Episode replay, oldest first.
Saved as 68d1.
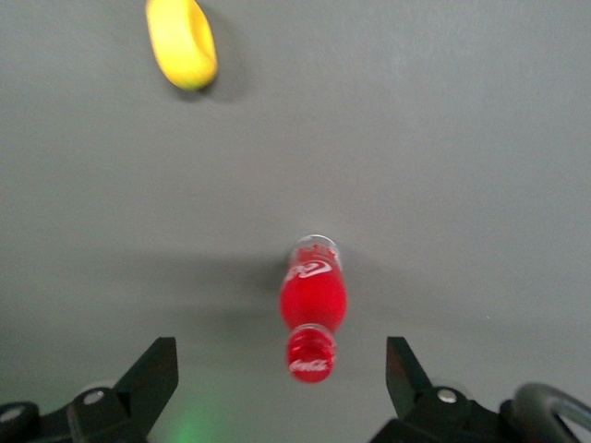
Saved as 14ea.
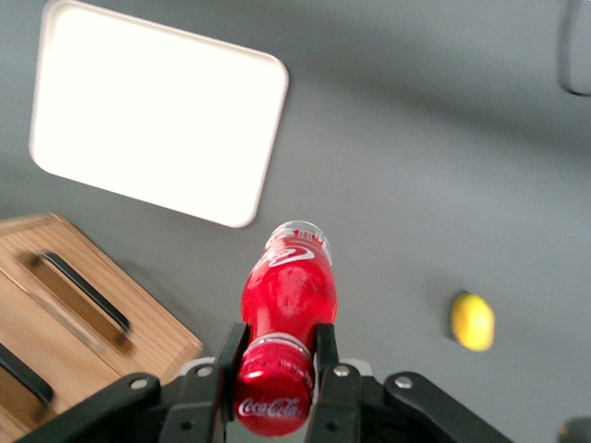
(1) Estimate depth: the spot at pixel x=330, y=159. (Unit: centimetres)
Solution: 54.0 cm.
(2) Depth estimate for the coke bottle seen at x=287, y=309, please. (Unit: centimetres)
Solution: About 14.5 cm.
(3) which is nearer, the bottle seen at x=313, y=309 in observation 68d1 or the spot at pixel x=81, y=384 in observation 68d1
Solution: The bottle seen at x=313, y=309 in observation 68d1 sits closer.
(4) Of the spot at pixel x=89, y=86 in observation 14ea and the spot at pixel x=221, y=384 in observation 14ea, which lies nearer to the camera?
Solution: The spot at pixel x=221, y=384 in observation 14ea is the nearer one.
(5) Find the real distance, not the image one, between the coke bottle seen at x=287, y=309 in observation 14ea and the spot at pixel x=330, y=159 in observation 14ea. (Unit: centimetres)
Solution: My estimate is 41.9 cm.
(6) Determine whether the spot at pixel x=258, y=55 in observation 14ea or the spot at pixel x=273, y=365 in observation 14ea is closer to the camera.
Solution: Should be the spot at pixel x=273, y=365 in observation 14ea.
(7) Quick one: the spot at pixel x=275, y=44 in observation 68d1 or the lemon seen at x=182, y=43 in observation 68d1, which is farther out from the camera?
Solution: My answer is the spot at pixel x=275, y=44 in observation 68d1.
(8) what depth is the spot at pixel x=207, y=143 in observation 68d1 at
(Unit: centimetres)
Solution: Depth: 35.5 cm.
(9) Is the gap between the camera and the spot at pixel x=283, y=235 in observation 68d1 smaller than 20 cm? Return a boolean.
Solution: False
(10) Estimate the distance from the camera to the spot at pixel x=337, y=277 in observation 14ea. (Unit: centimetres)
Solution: Close to 57.5 cm.
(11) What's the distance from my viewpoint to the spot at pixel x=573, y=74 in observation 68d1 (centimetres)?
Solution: 33.1 cm.
